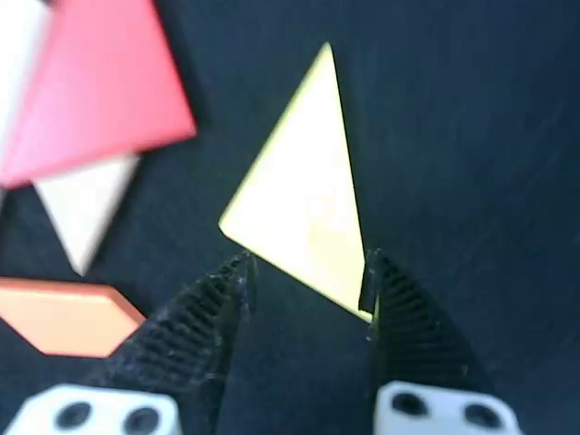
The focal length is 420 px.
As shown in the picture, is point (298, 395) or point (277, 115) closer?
point (277, 115)

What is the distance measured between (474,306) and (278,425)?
97 mm

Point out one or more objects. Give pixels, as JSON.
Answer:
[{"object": "yellow triangle", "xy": [303, 211]}]

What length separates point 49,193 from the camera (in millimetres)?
140

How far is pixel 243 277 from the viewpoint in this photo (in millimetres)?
119

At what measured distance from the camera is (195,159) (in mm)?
144

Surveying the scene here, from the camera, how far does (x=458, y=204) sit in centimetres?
15.9

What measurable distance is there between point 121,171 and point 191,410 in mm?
87

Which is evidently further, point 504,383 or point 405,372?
point 504,383

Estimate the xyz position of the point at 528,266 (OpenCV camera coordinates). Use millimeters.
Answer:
(95, 19, 170)

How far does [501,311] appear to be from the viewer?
174 mm

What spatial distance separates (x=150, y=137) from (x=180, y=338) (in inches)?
2.79

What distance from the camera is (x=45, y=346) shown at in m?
0.159

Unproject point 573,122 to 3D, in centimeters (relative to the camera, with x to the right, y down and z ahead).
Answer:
(10.2, -3.4, 15.3)

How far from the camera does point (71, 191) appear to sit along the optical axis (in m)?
0.140

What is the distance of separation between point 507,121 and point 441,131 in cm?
2.4

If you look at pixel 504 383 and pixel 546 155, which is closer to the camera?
pixel 546 155

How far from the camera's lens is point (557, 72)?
0.147 m
